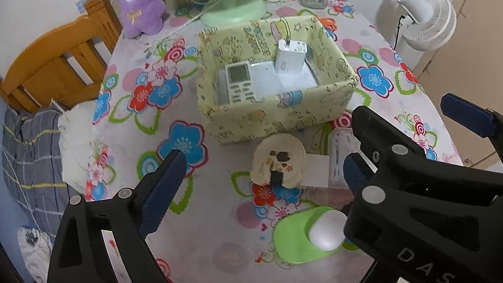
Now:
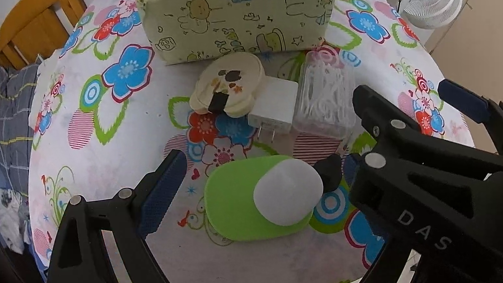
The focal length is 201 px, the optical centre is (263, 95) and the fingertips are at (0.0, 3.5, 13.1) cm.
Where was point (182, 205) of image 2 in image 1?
[257, 248]
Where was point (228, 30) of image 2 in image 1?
[276, 123]
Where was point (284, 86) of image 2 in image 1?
[321, 160]
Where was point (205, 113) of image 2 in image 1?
[265, 185]
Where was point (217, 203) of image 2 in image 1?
[282, 243]
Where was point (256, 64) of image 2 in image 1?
[299, 145]
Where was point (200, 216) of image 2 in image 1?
[271, 253]
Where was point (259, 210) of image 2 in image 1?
[310, 243]
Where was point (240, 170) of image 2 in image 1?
[295, 220]
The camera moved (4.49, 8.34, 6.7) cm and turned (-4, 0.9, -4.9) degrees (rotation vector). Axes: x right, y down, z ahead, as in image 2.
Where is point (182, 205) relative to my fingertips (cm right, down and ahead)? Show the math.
In image 1: (257, 248)
Lens distortion: too large to triangulate
Estimated depth: about 15.0 cm
Right of the camera: about -7.3 cm
Down from the camera: about 9.9 cm
Offset = (right, down, depth) - fingertips = (-7.3, 9.9, 15.0) - (0.0, 3.5, 13.1) = (-7.3, 6.4, 1.9) cm
Is that point where the fingertips would close? no
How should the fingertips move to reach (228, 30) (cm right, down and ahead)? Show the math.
In image 1: (276, 123)
Lens distortion: small
Corrected for the turn = (276, 123) rotated by (4, -0.9, 4.9) degrees = (271, 110)
Disparity in y = 110 - 30 = 80 px
Pixels from centre = 110 - 95 = 15 px
Depth = (focal length * move down - pixels from centre * move ahead) / disparity = (201 * 8.34 - 15 * 6.7) / 80 = (1676.34 - 100.5) / 80 = 1575.84 / 80 = 19.7 cm
Right of the camera: about -3.6 cm
Down from the camera: about -6.6 cm
Offset = (right, down, depth) - fingertips = (-3.6, -6.6, 19.7) - (0.0, 3.5, 13.1) = (-3.6, -10.1, 6.6) cm
Is that point where the fingertips would close? no
